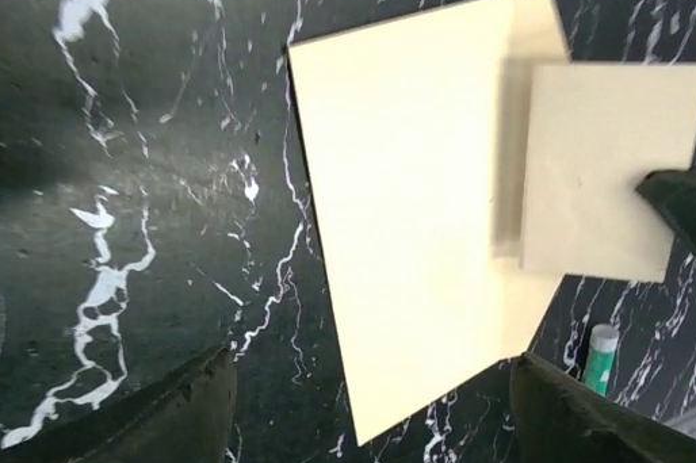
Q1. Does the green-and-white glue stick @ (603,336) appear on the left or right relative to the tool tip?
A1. right

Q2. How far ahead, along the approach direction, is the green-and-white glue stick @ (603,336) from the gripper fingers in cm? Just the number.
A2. 17.0

